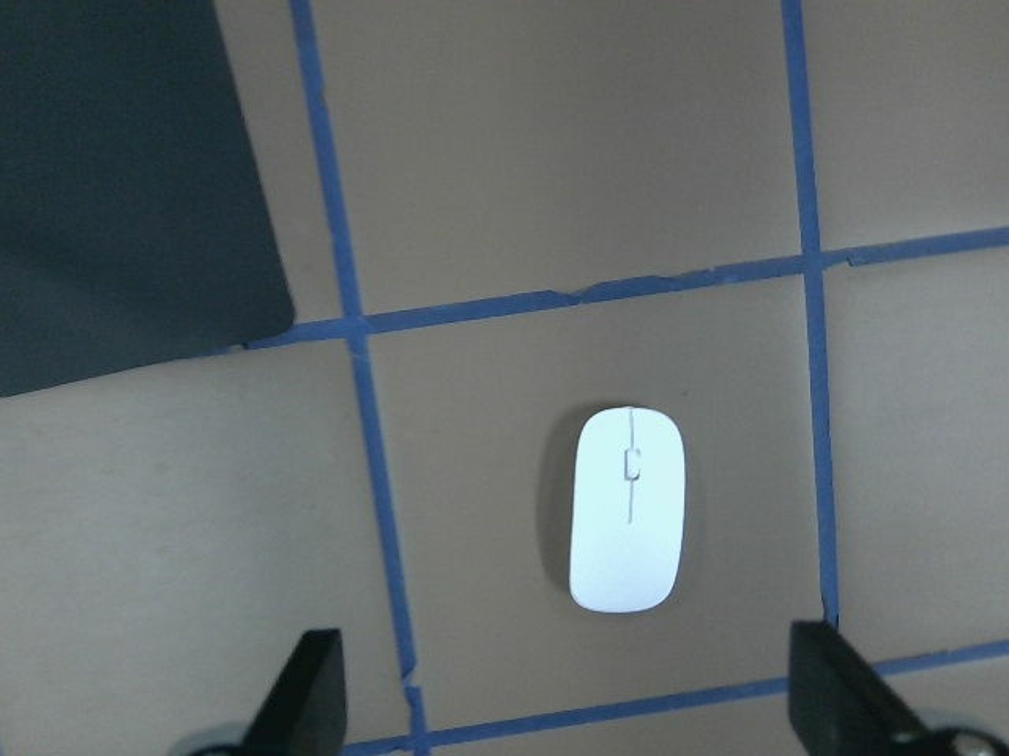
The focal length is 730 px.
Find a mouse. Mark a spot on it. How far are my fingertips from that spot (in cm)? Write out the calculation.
Where the fingertips would meet: pixel (561, 641), depth ≈ 16.0 cm
Mouse: pixel (628, 457), depth ≈ 37.5 cm
Forward = object depth − fingertip depth = 37.5 − 16.0 = 21.5 cm
Right of the fingertips ≈ 5.0 cm
Down from the fingertips ≈ -1.7 cm
Total distance = √(forward² + right² + down²) = √(21.5² + 5.0² + (-1.7)²) = 22.1 cm
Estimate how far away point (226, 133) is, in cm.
35.4
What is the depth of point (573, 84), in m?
0.361
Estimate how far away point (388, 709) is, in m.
0.414
